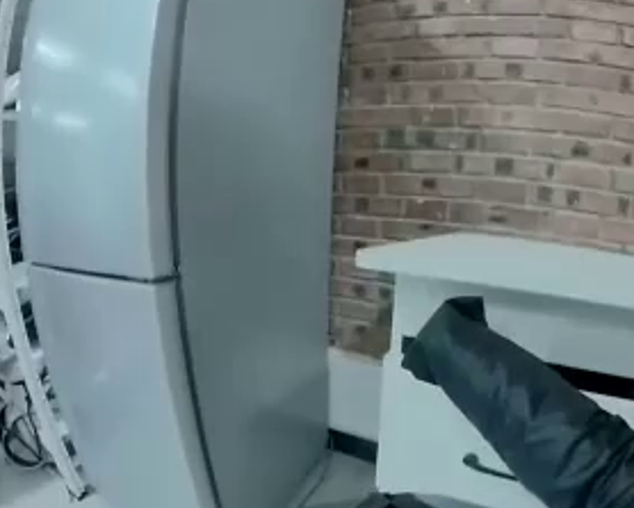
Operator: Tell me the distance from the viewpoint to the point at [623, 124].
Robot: It's about 598 millimeters away.
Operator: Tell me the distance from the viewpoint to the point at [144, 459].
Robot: It's about 570 millimeters away.
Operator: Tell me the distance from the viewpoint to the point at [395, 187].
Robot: It's about 896 millimeters away.
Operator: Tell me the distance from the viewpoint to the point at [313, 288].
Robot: It's about 876 millimeters away.
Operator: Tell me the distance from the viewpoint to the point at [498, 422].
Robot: It's about 168 millimeters away.
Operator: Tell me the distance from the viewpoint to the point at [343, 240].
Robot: It's about 989 millimeters away.
